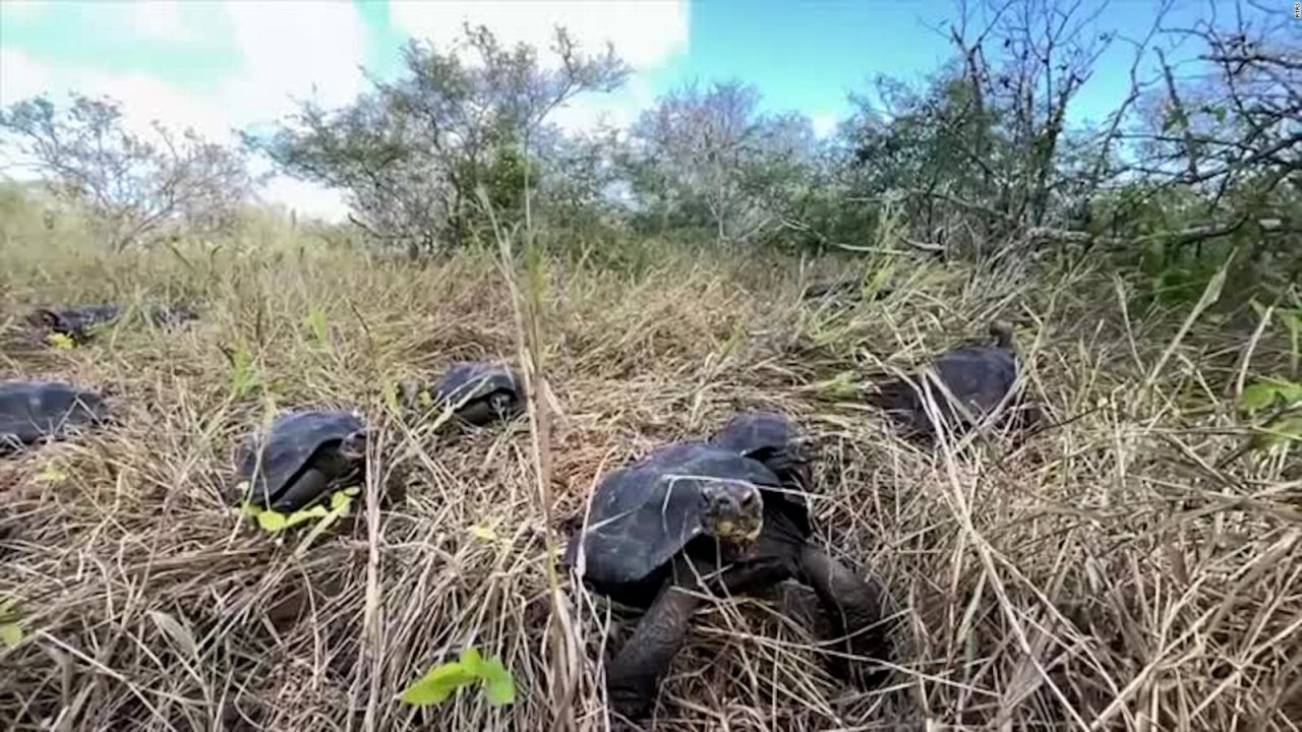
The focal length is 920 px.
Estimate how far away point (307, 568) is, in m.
1.080
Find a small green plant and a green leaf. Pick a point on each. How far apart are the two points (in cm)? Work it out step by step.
Small green plant: pixel (302, 514), depth: about 107.8 cm
Green leaf: pixel (437, 684), depth: about 74.8 cm
Gap across the image: about 25.1 cm
Depth gap = 107.8 - 74.8 = 33.0 cm
Total distance = sqrt(gap across the image^2 + depth gap^2) = sqrt(25.1^2 + 33.0^2) = 41.5 cm
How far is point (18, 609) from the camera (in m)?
0.999
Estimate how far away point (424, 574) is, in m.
1.011
